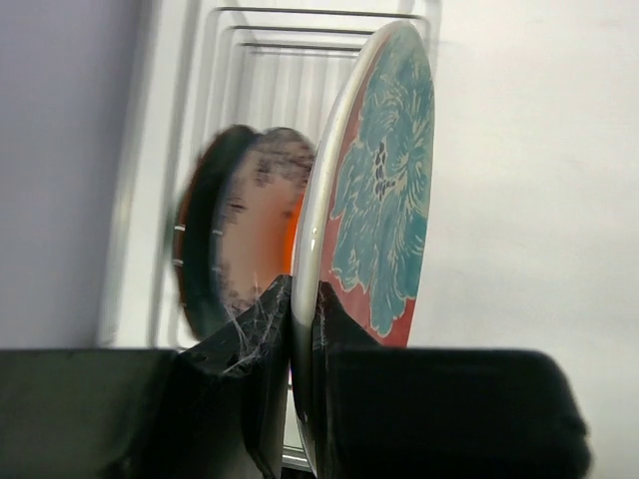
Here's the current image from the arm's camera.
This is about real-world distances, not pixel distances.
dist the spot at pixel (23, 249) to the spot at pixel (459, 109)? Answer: 21.3 inches
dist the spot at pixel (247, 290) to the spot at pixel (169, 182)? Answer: 9.3 inches
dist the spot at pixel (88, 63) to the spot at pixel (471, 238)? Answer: 21.1 inches
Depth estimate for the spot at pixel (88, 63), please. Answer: 19.8 inches
